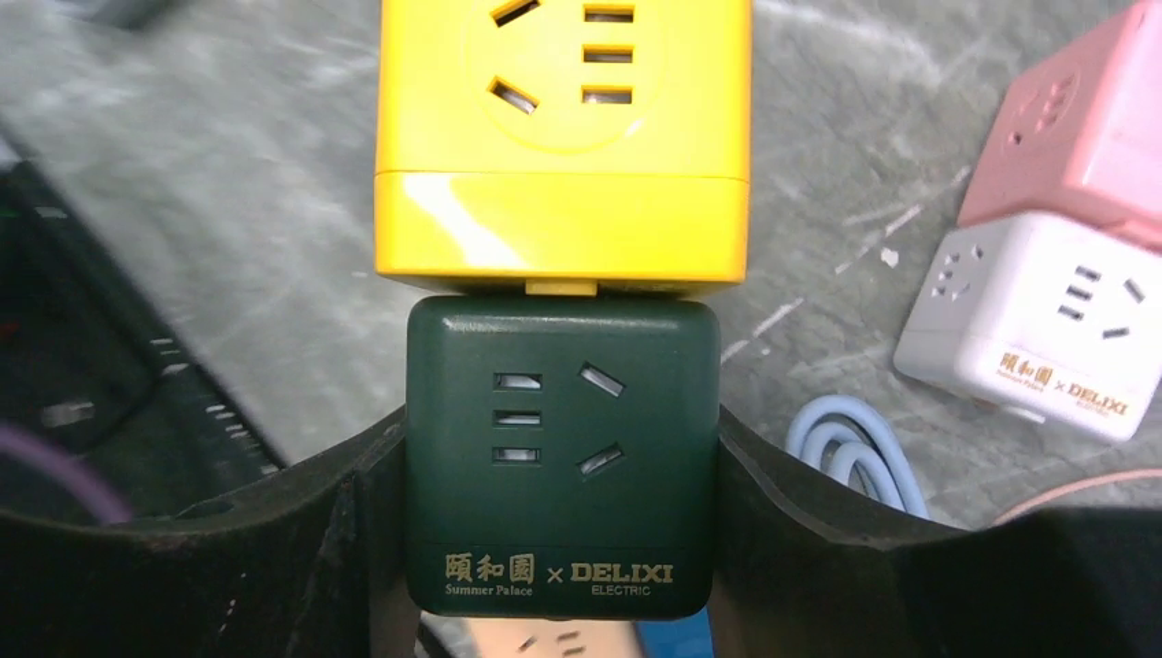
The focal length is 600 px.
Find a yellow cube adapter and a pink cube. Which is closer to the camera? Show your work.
Yellow cube adapter: pixel (562, 150), depth ~ 9.1 cm
Pink cube: pixel (1070, 158), depth ~ 16.9 cm
Comparison: 9.1 < 16.9
Answer: yellow cube adapter
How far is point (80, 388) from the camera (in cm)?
26.2
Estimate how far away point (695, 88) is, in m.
0.09
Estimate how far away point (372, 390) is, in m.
0.26
